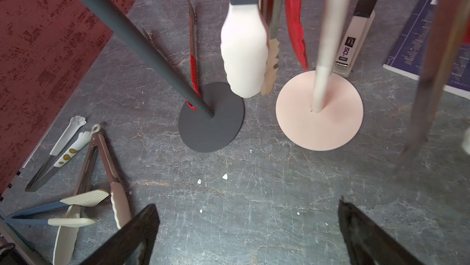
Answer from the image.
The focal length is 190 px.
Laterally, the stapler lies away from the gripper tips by 179 mm right.
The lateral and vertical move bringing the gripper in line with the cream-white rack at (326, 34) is 70 mm right and 70 mm up.
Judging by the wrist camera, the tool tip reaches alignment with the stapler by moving up.
